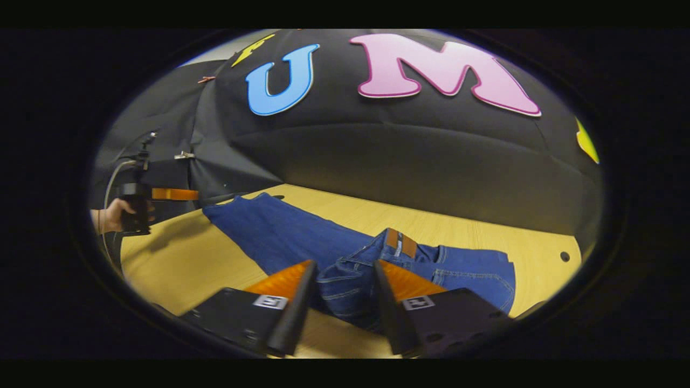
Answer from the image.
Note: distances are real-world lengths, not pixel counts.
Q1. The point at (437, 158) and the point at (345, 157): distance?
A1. The distance is about 23.6 cm.

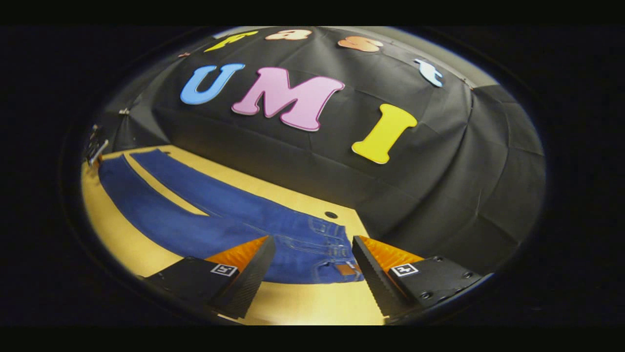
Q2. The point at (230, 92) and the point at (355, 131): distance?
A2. The distance is about 59.5 cm.

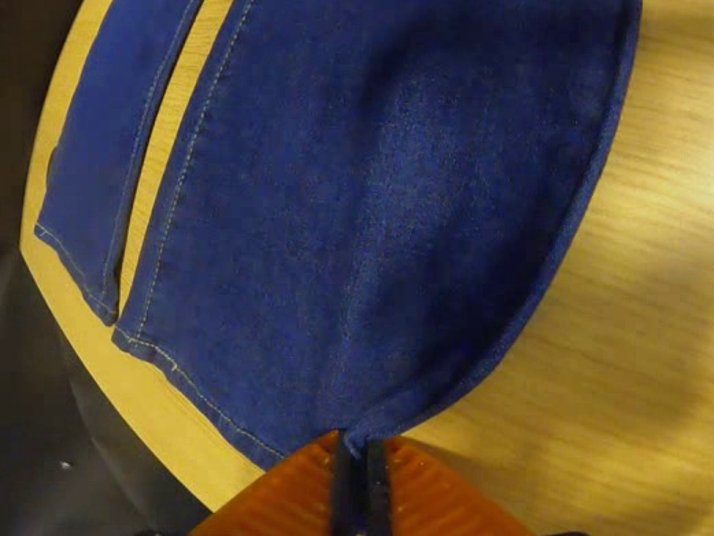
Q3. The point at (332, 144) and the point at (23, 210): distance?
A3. The distance is about 55.0 cm.

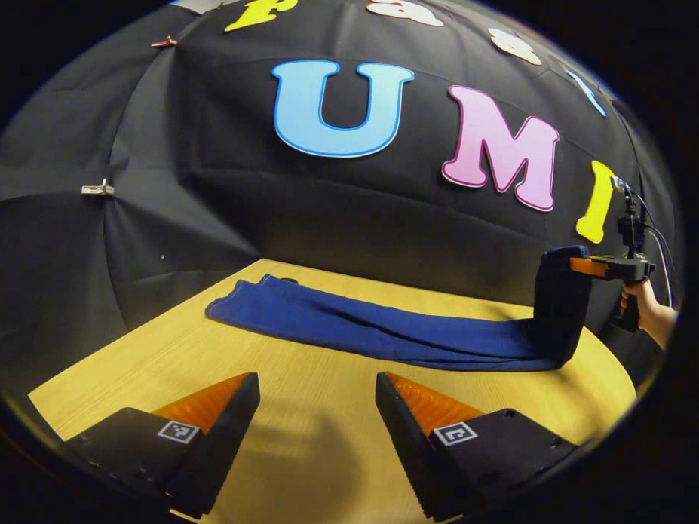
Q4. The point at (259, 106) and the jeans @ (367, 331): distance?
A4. The distance is about 65.2 cm.

